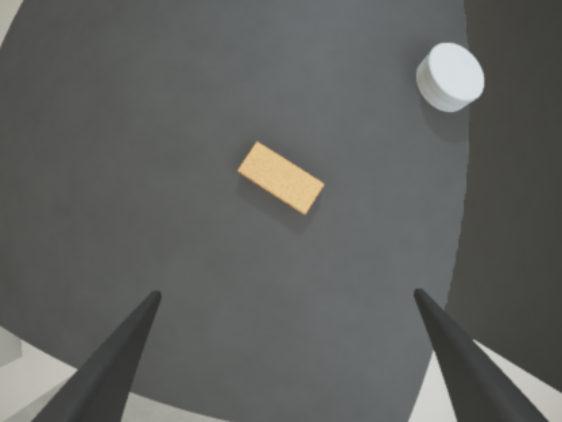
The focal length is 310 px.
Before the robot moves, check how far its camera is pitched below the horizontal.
88°
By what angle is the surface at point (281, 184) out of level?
0°
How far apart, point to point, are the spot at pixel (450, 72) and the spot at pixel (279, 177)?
17.1 centimetres
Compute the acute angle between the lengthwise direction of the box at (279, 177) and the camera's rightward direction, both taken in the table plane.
33°
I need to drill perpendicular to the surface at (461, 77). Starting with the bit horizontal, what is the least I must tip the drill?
90°
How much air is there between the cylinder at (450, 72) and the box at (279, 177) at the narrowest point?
12.6 centimetres
